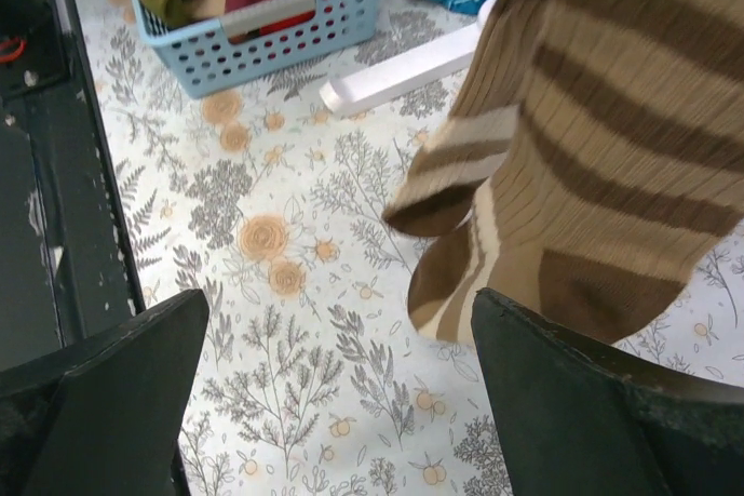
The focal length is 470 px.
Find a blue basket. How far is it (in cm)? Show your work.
Position in the image: (212, 64)
Edge pixels: (154, 50), (374, 26)
Size in the image = sqrt((374 - 154)^2 + (50 - 26)^2) = 221 px
True size ≈ 19.9 cm
Depth = focal length * true size / size in the image = 470 * 19.9 / 221 = 42.3 cm
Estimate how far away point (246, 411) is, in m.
0.336
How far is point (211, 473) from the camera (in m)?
0.322
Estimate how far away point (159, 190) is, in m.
0.416
